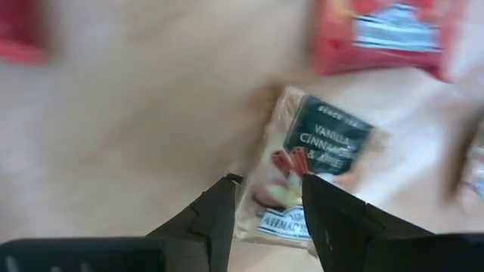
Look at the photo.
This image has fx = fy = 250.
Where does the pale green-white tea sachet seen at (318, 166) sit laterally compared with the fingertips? 1.0 inches right
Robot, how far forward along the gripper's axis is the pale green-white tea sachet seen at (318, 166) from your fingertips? approx. 0.3 inches
